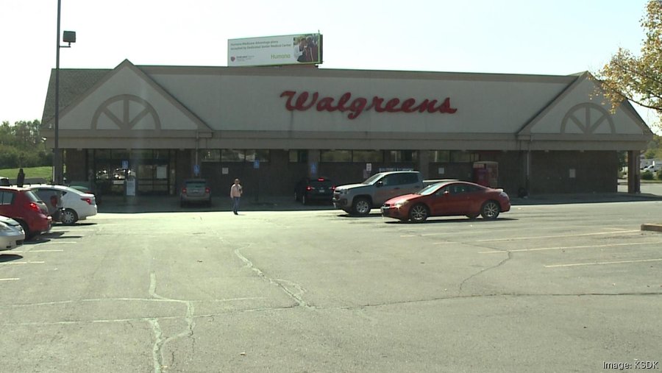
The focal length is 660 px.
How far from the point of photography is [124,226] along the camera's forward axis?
76.0ft

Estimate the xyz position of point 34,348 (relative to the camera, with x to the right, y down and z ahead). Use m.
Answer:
(-3.01, 1.64, 6.66)

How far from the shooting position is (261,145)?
40.8 meters

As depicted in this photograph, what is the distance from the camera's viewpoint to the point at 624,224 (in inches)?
791

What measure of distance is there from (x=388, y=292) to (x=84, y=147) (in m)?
33.3

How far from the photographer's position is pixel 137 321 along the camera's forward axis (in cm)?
788

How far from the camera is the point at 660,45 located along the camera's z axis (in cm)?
1722

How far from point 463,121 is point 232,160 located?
1560cm

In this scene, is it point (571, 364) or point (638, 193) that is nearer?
point (571, 364)

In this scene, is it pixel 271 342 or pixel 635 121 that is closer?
pixel 271 342

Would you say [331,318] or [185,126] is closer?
[331,318]

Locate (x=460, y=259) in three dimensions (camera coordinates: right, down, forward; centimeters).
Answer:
(263, 147, 1328)

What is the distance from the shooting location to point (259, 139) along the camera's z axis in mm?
40844

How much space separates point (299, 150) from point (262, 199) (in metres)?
4.46

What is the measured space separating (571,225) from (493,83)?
2640 centimetres

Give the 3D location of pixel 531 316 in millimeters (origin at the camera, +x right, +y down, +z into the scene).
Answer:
(2476, 1608, 8102)

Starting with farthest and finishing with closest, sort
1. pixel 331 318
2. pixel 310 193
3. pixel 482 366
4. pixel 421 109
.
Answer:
pixel 421 109 → pixel 310 193 → pixel 331 318 → pixel 482 366

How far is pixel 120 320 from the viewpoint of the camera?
7.93m

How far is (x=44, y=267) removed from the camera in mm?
12664

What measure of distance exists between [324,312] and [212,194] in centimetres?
3433

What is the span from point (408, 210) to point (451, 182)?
6.61ft

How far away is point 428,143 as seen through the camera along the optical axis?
43.2 meters

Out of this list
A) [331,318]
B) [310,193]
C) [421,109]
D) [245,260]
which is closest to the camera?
[331,318]
